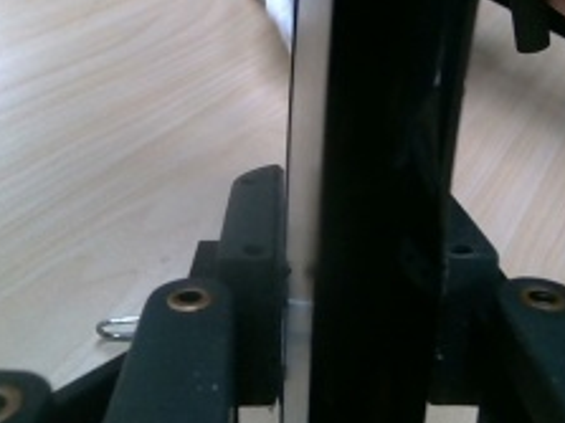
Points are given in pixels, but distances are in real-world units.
From point (x=171, y=229) to point (x=6, y=348) it is 8.5cm.
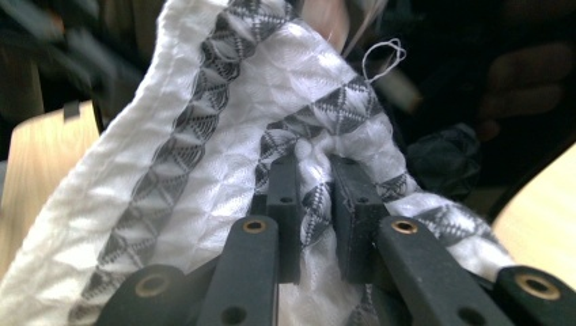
From point (x=220, y=129) to point (x=271, y=101) it is 2.1cm.
